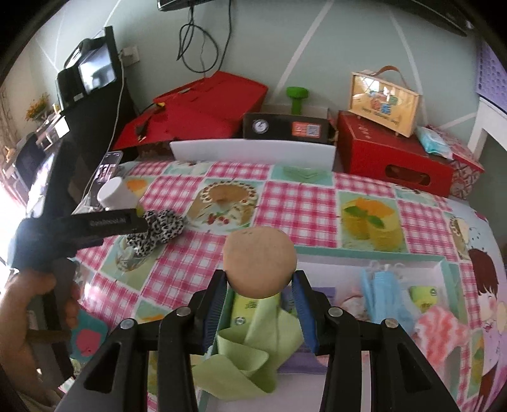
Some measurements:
**In a camera coordinate system whose z axis points into the scene, would the round tan soft ball sit at a lower z than the green dumbbell?**
yes

**After a quarter turn clockwise of the image, which of the round tan soft ball or the green dumbbell lies closer to the right edge?**
the green dumbbell

